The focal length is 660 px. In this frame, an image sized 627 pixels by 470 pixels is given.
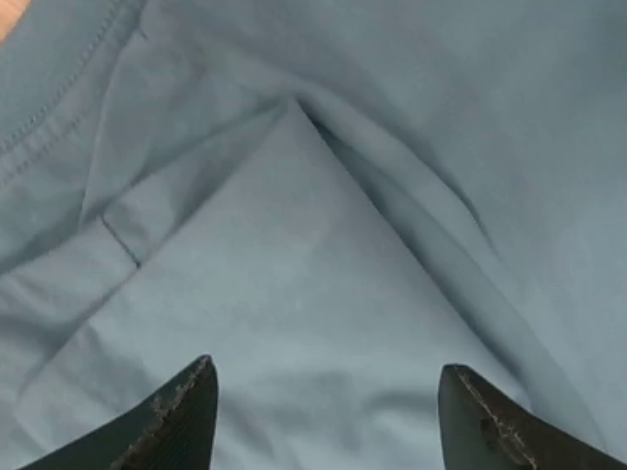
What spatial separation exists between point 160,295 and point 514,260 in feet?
0.372

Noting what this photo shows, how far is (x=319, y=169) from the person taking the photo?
0.197 metres

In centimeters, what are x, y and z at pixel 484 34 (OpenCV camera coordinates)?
(4.6, -5.4, 18.1)

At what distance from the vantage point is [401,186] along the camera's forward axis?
7.79 inches

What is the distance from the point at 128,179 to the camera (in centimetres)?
20.1

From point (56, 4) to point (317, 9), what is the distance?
69 millimetres

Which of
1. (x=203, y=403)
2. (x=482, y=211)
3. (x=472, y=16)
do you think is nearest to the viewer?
(x=203, y=403)

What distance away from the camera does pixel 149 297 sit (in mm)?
216

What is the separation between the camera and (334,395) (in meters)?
0.227

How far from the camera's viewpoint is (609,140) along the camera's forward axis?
0.623 feet

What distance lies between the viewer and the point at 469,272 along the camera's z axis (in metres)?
0.208

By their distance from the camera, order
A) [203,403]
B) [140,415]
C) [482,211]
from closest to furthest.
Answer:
1. [140,415]
2. [203,403]
3. [482,211]

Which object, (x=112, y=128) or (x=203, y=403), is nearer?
(x=203, y=403)

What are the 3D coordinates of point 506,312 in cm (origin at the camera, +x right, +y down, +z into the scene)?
(6.3, 2.5, 21.2)

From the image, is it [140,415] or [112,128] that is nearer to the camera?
[140,415]

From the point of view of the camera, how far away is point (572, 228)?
0.200 meters

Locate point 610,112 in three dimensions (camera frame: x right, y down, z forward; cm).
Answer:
(8.4, -3.5, 18.7)

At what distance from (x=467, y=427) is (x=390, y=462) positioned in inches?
5.11

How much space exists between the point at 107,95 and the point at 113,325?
75 mm

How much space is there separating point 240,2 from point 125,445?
12.6cm

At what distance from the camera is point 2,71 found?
0.191 metres

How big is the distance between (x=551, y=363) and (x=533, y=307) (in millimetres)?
24
